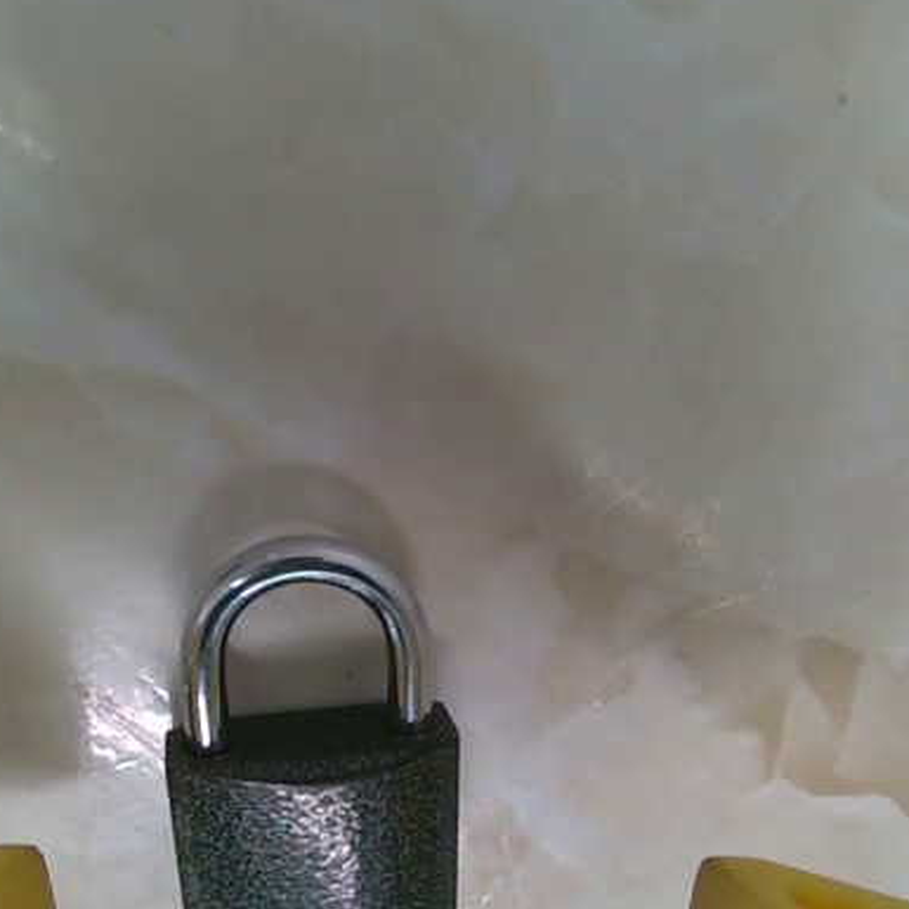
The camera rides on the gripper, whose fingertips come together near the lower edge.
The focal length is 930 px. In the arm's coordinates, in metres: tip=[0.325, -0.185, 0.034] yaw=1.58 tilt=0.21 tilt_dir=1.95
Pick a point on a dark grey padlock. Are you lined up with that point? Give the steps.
Dark grey padlock: pixel (315, 839)
Where the gripper would land: (357, 845)
Offset right in the picture ~ -0.005 m
Offset up in the picture ~ 0.001 m
Picture right, in the arm's axes = (cos(yaw), sin(yaw)) = (cos(1.58), sin(1.58)) = (-0.009, 1.000)
Picture up, in the arm's axes = (-sin(yaw), cos(yaw)) = (-1.000, -0.009)
Move = offset right * picture right + offset up * picture up = -0.005 * (-0.009, 1.000) + 0.001 * (-1.000, -0.009) = (-0.001, -0.005) m
Target = tip + move = (0.325, -0.185) + (-0.001, -0.005) = (0.324, -0.190) m
Distance to move = sqrt((-0.001)**2 + (-0.005)**2) = 0.005 m
Lined up (within 0.02 m)? 0.005 < 0.02, so yes
